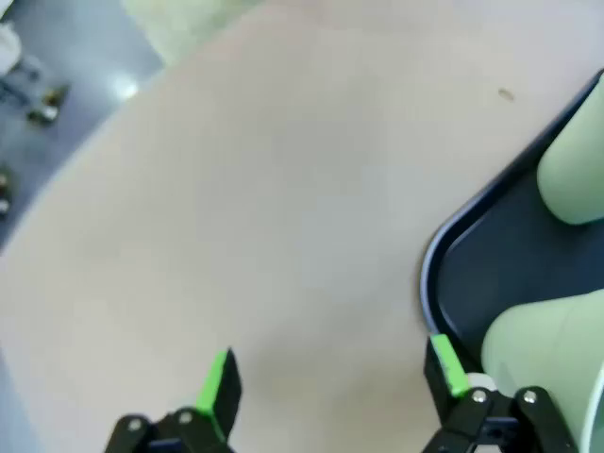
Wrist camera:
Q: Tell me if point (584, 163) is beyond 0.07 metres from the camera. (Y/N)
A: Y
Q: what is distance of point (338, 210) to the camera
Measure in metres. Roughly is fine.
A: Roughly 0.25 metres
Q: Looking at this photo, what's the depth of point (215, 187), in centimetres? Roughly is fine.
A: Roughly 27 centimetres
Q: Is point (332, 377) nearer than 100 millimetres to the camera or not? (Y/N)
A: N
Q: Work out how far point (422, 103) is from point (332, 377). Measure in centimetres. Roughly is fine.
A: Roughly 22 centimetres
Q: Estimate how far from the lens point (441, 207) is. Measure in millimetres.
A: Roughly 232 millimetres
